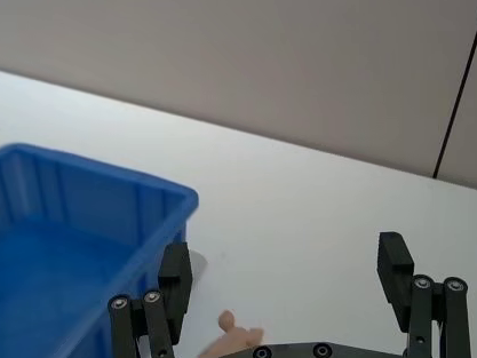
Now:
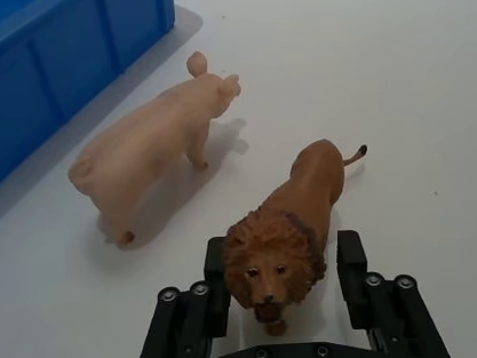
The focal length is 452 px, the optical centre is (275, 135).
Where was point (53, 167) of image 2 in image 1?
out of view
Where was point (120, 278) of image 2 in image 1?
out of view
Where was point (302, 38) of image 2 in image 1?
[289, 269]
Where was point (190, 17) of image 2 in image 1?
[195, 259]
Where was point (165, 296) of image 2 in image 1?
on the gripper
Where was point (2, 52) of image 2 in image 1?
[86, 339]
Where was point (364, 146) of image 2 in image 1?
out of view
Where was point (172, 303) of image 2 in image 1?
on the gripper
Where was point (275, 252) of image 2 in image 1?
out of view
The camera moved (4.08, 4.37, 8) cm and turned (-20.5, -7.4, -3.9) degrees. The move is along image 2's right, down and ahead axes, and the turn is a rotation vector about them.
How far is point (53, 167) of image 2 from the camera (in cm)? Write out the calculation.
In image 1: out of view, so can't triangulate
Depth ≈ 22.2 cm
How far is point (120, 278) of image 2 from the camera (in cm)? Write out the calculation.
In image 1: out of view, so can't triangulate
Depth ≈ 19.1 cm
